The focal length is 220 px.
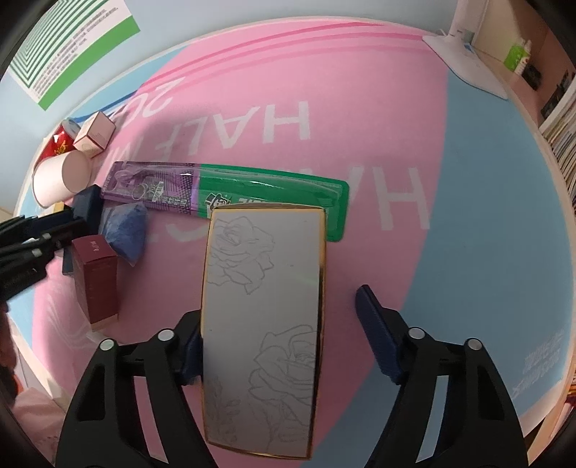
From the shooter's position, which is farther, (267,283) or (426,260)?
(426,260)

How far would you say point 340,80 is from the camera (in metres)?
0.173

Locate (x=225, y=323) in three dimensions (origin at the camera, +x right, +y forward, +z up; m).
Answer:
(-0.025, 0.076, -0.034)

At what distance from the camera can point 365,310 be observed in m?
0.100

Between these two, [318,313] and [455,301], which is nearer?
[318,313]

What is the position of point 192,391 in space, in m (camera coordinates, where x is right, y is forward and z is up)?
(-0.067, 0.111, -0.107)

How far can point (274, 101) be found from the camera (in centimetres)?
17.0

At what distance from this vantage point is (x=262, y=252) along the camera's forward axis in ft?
0.272

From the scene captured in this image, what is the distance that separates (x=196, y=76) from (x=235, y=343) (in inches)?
11.31

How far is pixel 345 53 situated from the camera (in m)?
0.189

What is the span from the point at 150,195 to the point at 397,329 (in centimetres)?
18.8

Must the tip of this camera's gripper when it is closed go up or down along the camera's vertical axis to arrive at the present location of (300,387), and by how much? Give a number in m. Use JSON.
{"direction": "down", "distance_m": 0.020}

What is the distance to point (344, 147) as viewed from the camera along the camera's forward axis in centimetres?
14.9

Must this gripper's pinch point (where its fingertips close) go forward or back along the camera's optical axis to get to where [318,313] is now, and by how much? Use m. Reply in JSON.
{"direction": "back", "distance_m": 0.054}

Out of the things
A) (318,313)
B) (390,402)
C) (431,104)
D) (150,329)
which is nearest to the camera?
(318,313)

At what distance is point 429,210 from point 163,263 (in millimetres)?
190

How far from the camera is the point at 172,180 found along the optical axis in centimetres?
15.3

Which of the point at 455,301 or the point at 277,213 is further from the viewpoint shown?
the point at 455,301

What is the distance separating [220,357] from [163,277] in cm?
9.2

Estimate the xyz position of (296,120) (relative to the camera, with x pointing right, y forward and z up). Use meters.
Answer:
(0.004, 0.160, 0.091)

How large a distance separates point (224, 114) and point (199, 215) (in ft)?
0.329

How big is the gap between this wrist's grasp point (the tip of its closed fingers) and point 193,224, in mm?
84

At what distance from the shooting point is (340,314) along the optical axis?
118mm

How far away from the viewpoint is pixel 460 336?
0.338 ft

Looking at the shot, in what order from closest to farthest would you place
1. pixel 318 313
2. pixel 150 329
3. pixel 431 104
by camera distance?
pixel 318 313, pixel 150 329, pixel 431 104

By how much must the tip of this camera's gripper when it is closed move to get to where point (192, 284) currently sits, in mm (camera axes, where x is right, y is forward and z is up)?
(-66, 3, 4)

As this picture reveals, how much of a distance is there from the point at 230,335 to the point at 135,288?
115mm
